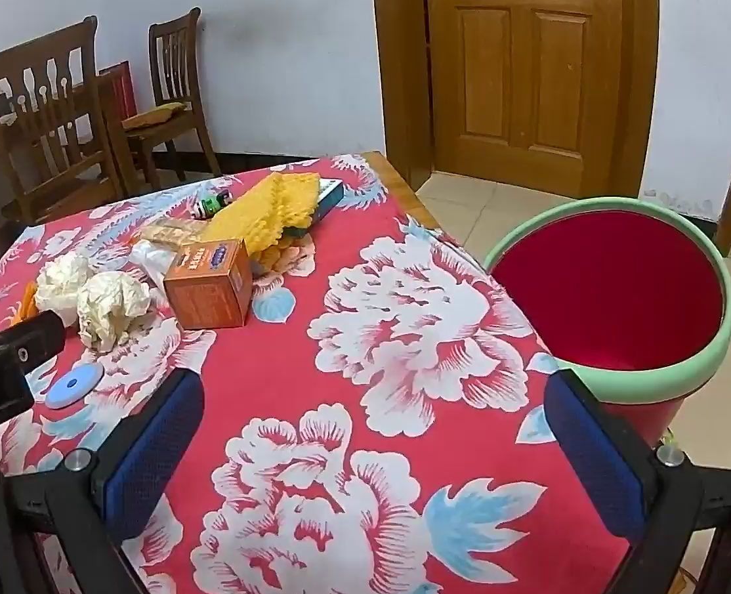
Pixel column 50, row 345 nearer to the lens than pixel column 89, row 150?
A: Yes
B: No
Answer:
A
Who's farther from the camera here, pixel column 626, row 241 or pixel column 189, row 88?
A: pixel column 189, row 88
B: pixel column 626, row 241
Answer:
A
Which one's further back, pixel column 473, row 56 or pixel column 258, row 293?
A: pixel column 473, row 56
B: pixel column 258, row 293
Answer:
A
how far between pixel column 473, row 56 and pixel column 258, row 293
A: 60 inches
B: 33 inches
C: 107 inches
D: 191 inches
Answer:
A
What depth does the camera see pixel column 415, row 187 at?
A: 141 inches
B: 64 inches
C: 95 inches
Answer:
B
